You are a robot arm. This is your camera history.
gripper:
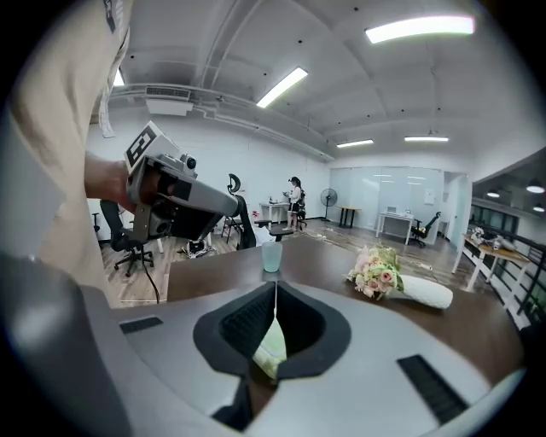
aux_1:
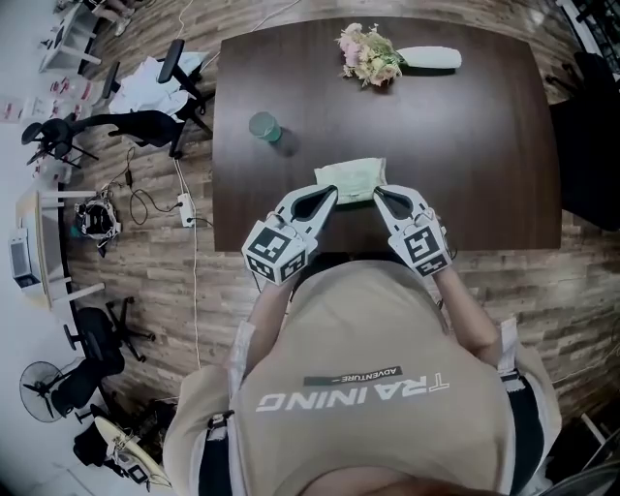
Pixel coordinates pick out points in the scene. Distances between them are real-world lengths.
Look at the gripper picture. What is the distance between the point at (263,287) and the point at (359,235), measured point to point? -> My estimate is 429.1 centimeters.
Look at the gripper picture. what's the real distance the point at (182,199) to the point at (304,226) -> Looks like 440.4 centimeters.
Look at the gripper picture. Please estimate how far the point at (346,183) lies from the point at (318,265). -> About 530.4 centimeters.
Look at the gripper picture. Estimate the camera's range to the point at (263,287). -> Looks like 9.6 centimeters.
